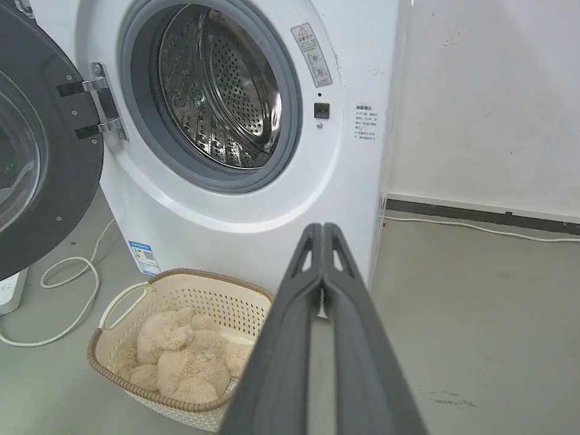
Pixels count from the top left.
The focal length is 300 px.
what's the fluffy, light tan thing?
a plush toy
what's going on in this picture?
a gripper points toward a white front-loading washer with its door open, with a cream basket holding a plush toy on the gray floor in front of it.
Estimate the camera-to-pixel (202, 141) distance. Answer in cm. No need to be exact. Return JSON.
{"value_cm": 63}
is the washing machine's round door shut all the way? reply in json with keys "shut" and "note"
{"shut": false, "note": "the round door is swung open to the left"}
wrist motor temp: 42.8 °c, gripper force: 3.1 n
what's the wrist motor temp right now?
42.8 °c
